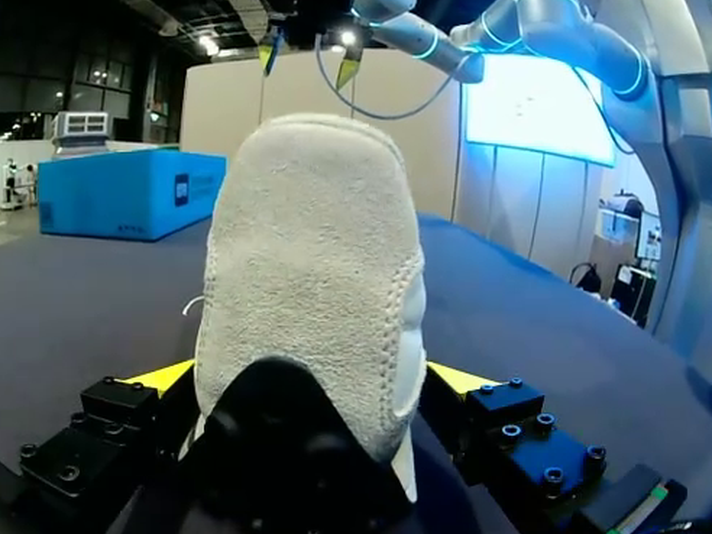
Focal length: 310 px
Check: pixel column 523, row 275 nearer than 1.8 ft to camera? Reply YES or NO. -> YES
What is the depth value of pixel column 511, row 152? -> 6.7 ft
Pixel column 175, row 13: less than 5 ft from camera? Reply YES or NO. -> NO
Which is nearest the camera out of pixel column 554, row 356 and pixel column 181, row 141? -> pixel column 554, row 356
Depth to pixel column 478, row 197, please. -> 6.9 ft
Quick check: how far is pixel column 181, row 141 from pixel column 99, row 401? -> 9.7 ft
